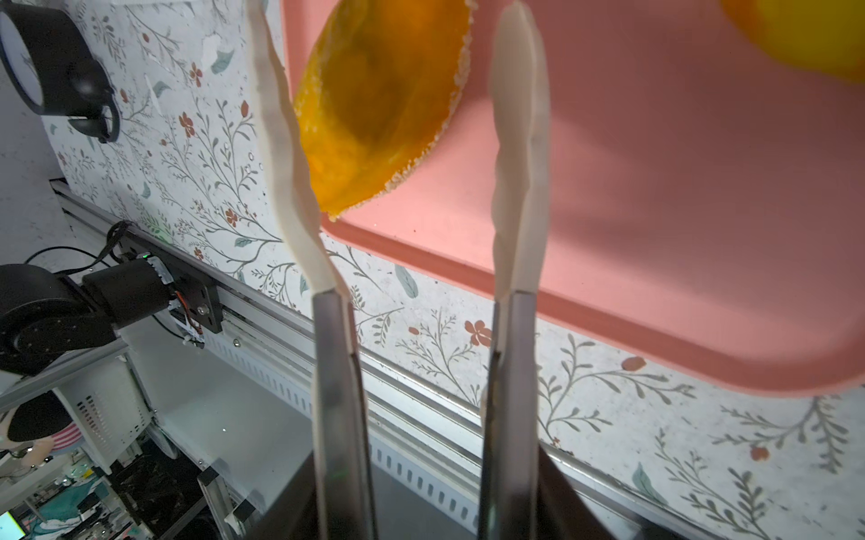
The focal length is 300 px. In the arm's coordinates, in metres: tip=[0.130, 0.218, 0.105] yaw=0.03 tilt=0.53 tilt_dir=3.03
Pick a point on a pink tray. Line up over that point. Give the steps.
Pink tray: at (704, 265)
Spot straight below the gripper: (507, 301)
Gap right in the image ≈ 0.075 m
Gap up in the image ≈ 0.036 m
Image right, in the arm's axes = (cos(yaw), sin(yaw)) = (cos(0.03), sin(0.03)) = (1.000, 0.030)
Image up, in the arm's axes = (-sin(yaw), cos(yaw)) = (-0.030, 1.000)
Move = gap right × image right + gap up × image up = 0.075 × (1.000, 0.030) + 0.036 × (-0.030, 1.000) = (0.074, 0.038) m
Target = tip + move = (0.130, 0.218) + (0.074, 0.038) = (0.204, 0.256) m
Distance to move = √(0.074² + 0.038²) = 0.083 m
Already lined up (within 0.02 m)? 0.083 ≥ 0.02, so no
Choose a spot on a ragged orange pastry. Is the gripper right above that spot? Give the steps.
Ragged orange pastry: at (385, 74)
Spot straight below the gripper: (507, 301)
Gap right in the image ≈ -0.036 m
Gap up in the image ≈ 0.098 m
Image right, in the arm's axes = (cos(yaw), sin(yaw)) = (cos(0.03), sin(0.03)) = (1.000, 0.030)
Image up, in the arm's axes = (-sin(yaw), cos(yaw)) = (-0.030, 1.000)
Move = gap right × image right + gap up × image up = -0.036 × (1.000, 0.030) + 0.098 × (-0.030, 1.000) = (-0.039, 0.097) m
Target = tip + move = (0.130, 0.218) + (-0.039, 0.097) = (0.091, 0.315) m
Distance to move = √((-0.039)² + 0.097²) = 0.105 m
Lined up (within 0.02 m)? 0.105 ≥ 0.02, so no
